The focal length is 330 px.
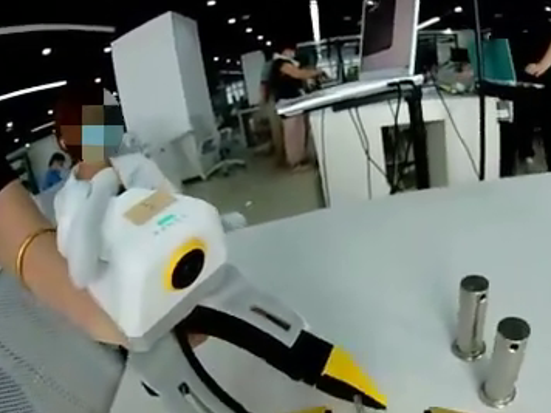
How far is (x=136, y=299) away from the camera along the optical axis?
5.18 inches

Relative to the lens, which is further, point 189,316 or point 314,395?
point 314,395

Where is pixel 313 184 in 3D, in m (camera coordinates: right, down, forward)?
(0.362, -0.210, 3.168)

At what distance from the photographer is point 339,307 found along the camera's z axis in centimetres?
28.8

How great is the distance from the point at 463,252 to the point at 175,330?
0.29 meters

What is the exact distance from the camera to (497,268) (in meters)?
0.27

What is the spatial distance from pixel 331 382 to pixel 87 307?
6.14 inches

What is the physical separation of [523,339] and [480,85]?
181.4 cm

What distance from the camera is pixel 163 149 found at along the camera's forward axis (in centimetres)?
389.0

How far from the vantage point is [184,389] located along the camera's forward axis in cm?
14.8

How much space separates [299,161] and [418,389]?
3.66m

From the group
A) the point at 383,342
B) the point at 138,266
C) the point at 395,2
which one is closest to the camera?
the point at 138,266

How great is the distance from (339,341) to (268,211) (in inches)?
100.26

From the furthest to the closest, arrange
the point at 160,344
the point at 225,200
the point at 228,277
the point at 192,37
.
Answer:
the point at 192,37, the point at 225,200, the point at 228,277, the point at 160,344

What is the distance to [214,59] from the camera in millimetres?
4956

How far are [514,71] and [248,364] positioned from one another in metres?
1.79

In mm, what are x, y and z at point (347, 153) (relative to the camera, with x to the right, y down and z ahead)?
(405, -311, 1865)

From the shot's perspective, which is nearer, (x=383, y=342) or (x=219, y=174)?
(x=383, y=342)

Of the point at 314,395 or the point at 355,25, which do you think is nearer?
the point at 314,395

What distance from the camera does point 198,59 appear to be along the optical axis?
172.73 inches

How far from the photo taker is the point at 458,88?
1.86m

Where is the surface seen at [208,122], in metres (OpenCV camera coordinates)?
(-0.983, -1.182, 4.484)

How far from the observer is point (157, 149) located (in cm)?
390.4
